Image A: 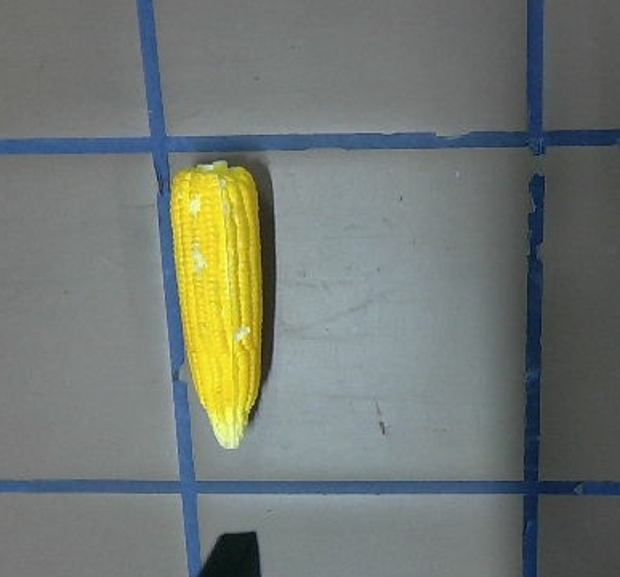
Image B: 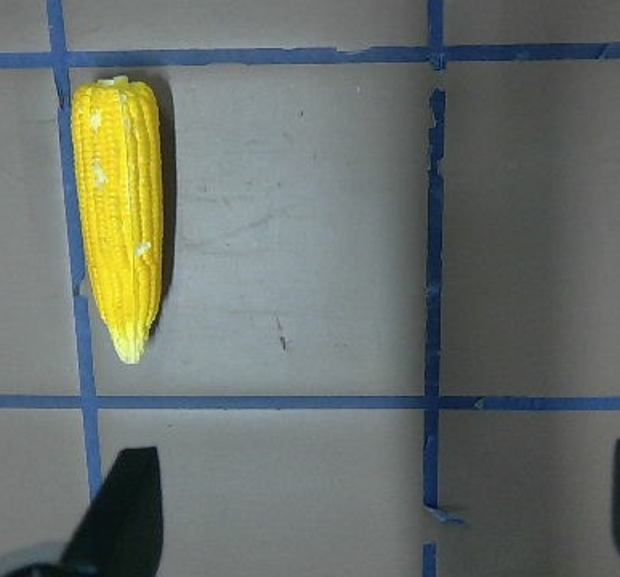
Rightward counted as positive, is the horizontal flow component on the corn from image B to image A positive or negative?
Positive
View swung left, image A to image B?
No
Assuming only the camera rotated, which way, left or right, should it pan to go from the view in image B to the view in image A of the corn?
Left
